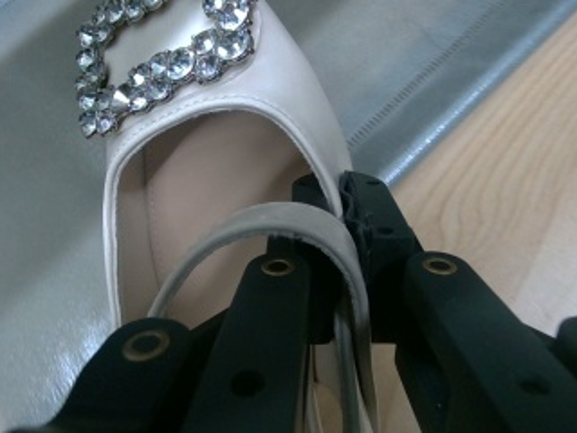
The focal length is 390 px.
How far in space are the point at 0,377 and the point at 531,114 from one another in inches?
10.25

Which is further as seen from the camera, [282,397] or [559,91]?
[559,91]

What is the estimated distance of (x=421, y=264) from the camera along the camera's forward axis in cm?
7.9

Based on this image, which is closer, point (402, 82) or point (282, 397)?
point (282, 397)

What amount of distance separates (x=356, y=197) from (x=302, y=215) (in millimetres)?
19

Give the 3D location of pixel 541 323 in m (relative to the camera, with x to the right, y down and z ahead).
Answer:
(0.094, 0.040, 0.140)

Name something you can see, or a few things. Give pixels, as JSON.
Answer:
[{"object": "rhinestone buckle", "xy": [161, 53]}, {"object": "cream slingback shoe", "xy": [224, 118]}]

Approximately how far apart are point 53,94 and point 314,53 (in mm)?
145

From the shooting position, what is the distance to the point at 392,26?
183mm

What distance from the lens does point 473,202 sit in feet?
0.51

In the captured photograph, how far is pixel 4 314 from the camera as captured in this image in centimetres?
19.0

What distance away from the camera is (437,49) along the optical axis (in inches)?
6.87

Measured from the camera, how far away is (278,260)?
0.08m

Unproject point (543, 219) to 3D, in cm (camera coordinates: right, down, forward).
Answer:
(10.1, 0.1, 14.9)

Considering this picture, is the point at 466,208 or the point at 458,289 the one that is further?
the point at 466,208

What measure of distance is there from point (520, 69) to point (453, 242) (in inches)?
3.29

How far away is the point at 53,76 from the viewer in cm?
22.2

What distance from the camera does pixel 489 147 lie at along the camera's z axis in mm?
161
